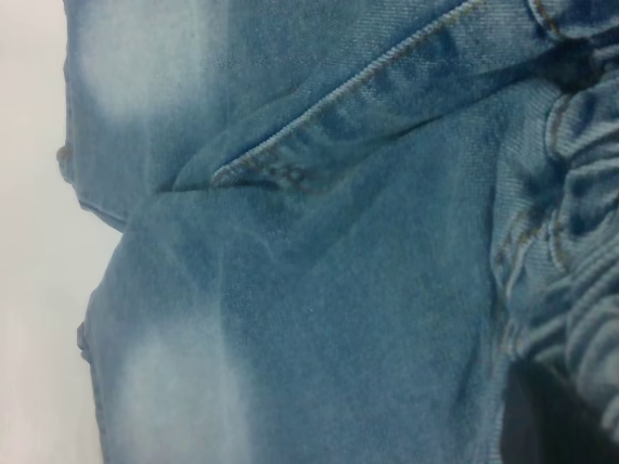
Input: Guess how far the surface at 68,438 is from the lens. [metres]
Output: The camera is 0.632 metres from the surface at 68,438.
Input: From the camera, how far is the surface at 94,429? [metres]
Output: Around 0.577 metres.
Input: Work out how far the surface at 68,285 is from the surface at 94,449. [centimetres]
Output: Around 14.7 centimetres.
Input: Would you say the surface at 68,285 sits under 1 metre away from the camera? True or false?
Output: true
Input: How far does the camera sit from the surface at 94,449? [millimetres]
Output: The depth is 580 millimetres.
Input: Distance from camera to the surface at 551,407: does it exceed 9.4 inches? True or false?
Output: false
